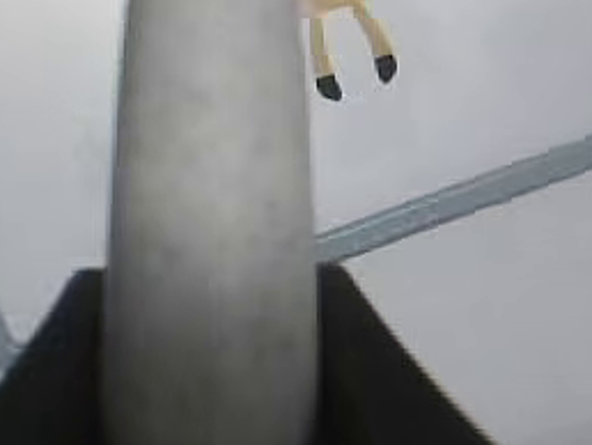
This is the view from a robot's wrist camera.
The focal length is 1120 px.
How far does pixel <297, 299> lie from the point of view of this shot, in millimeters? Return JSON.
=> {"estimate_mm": 91}
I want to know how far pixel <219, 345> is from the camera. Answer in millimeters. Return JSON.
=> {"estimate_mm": 87}
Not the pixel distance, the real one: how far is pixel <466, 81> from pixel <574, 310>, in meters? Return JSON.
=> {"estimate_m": 0.069}
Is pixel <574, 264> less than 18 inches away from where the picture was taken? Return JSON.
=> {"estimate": true}
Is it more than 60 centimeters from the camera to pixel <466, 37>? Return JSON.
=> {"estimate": false}
